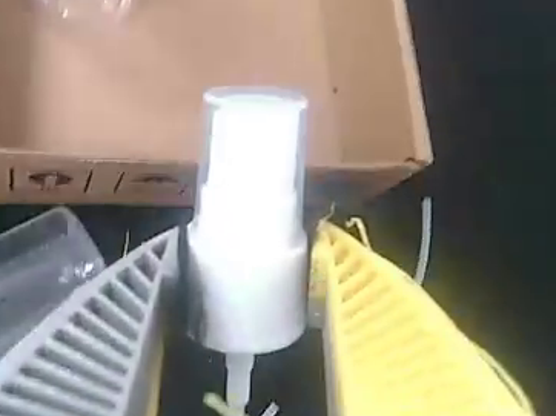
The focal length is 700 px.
[request] Q: distance between the surface at (286, 267) and the cardboard box at (370, 22)?
[reply] Approximately 18.5 cm.
[request] Find the distance between the cardboard box at (370, 22) and the camera.
[reply] Approximately 28.3 cm.
[request] Compute the depth of the surface at (532, 232) in camera coordinates.
[reply] Approximately 31.9 cm.
[request] Which one's further back, the surface at (280, 235) or the surface at (260, 399)?
[reply] The surface at (260, 399).
[request] Compute the depth of the surface at (185, 366) in camera coordinates.
[reply] Approximately 25.2 cm.
[request] Which one's nearer, the surface at (429, 105) or the surface at (228, 125)?
[reply] The surface at (228, 125).
[request] Between the surface at (260, 399) and the surface at (185, 366), how far is it?
[reply] Approximately 3.0 cm.
